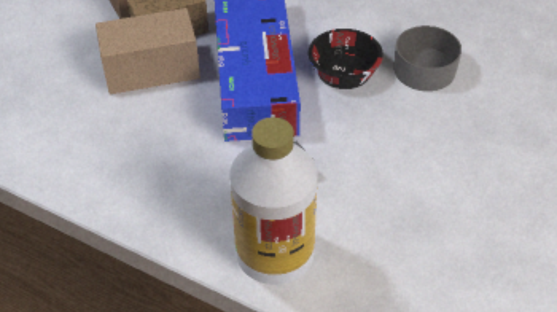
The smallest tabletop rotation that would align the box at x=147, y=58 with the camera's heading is 77°.
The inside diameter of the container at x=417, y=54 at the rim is 62 millimeters.
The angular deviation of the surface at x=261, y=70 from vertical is 90°.
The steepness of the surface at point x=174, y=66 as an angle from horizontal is 90°.
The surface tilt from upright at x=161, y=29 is 90°.
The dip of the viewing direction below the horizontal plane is 49°.
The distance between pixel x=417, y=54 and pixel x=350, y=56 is 69 millimeters.
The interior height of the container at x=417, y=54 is 27 millimeters.
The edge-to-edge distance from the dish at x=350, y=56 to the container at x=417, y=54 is 12 millimeters.
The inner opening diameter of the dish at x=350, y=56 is 66 millimeters.
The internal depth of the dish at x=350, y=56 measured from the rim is 22 millimeters.
